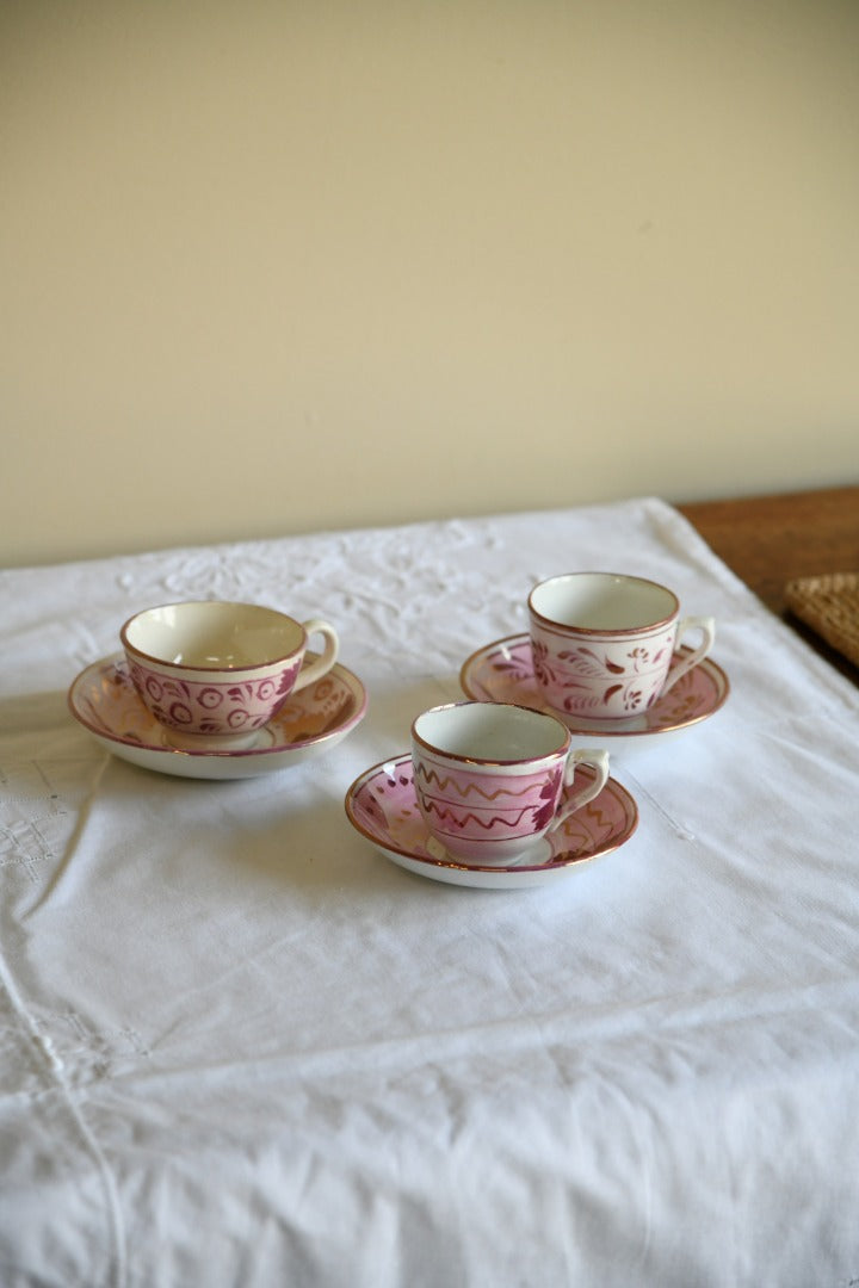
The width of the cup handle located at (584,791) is 1.8 centimeters.
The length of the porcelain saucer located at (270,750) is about 13.8 centimeters.
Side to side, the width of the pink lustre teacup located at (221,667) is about 7.1 centimeters.
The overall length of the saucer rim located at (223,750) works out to 14.4 centimeters.
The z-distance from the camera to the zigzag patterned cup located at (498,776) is 92.3 centimeters.
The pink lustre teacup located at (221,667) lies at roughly 106.0 centimeters from the camera.
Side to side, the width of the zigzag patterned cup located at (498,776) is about 7.0 centimeters.
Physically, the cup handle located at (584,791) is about 4.2 centimeters in length.
